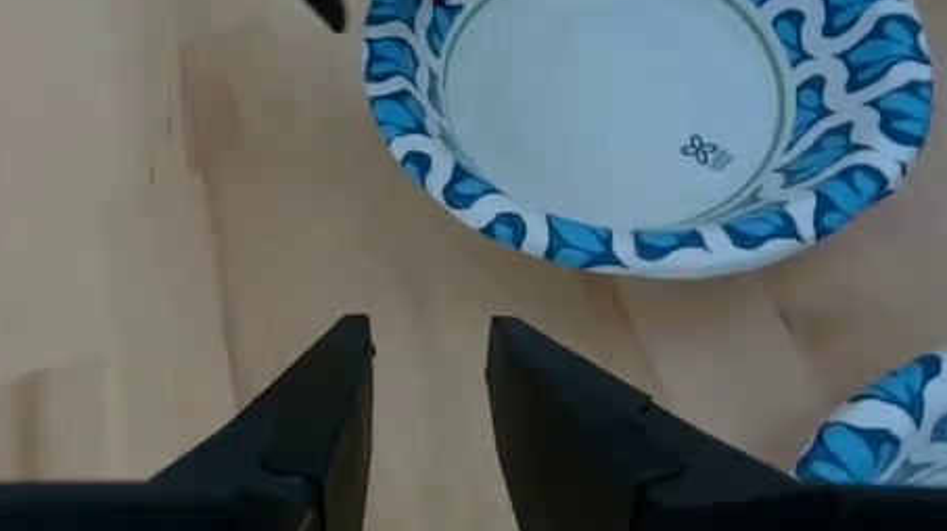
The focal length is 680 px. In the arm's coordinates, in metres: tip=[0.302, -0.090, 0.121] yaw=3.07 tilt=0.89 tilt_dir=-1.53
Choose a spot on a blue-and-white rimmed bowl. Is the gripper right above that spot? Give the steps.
Blue-and-white rimmed bowl: at (651, 103)
Going straight down, the gripper lands at: (472, 486)
Error right in the image ≈ 0.079 m
Error up in the image ≈ 0.138 m
Image right, in the arm's axes = (cos(yaw), sin(yaw)) = (cos(3.07), sin(3.07)) = (-0.997, 0.072)
Image up, in the arm's axes = (-sin(yaw), cos(yaw)) = (-0.072, -0.997)
Move = error right × image right + error up × image up = 0.079 × (-0.997, 0.072) + 0.138 × (-0.072, -0.997) = (-0.089, -0.132) m
Target = tip + move = (0.302, -0.090) + (-0.089, -0.132) = (0.213, -0.222) m
Distance to move = √((-0.089)² + (-0.132)²) = 0.159 m
Lined up (within 0.02 m)? 0.159 ≥ 0.02, so no
